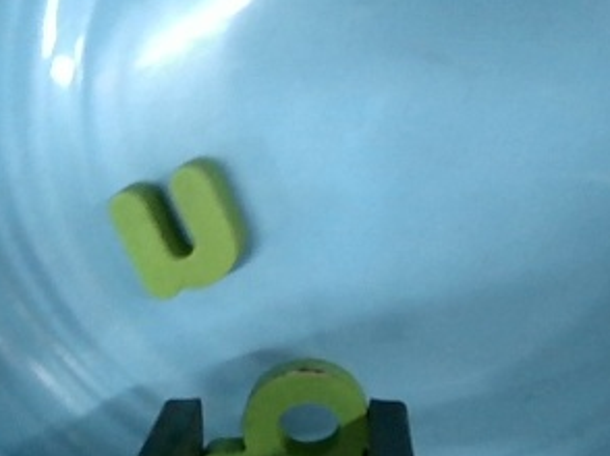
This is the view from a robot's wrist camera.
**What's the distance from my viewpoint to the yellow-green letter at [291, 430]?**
15.5 centimetres

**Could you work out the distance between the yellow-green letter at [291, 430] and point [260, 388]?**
1.2 centimetres

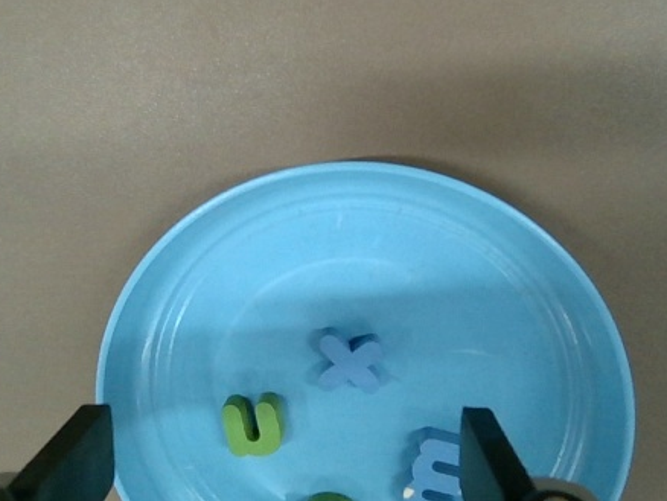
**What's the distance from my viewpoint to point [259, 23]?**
21.4 centimetres

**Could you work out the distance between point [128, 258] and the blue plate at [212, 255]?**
4.0 centimetres

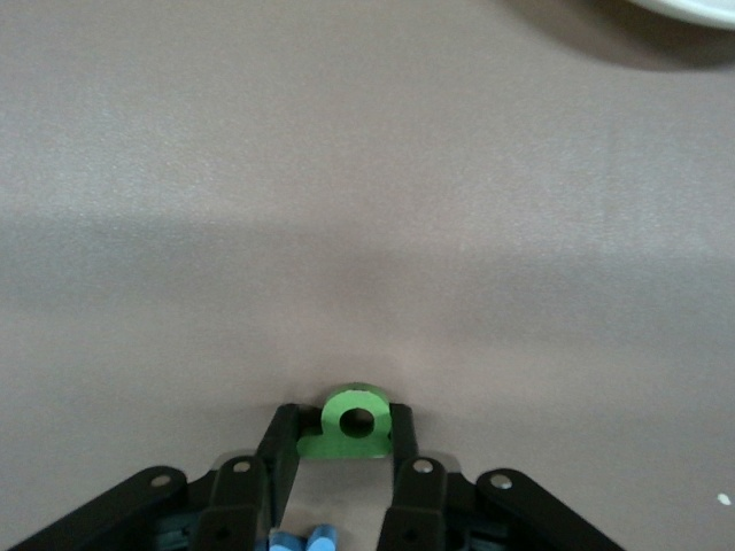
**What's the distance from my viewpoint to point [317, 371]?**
15.5 centimetres

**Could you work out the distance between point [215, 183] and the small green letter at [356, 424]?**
9.5 centimetres

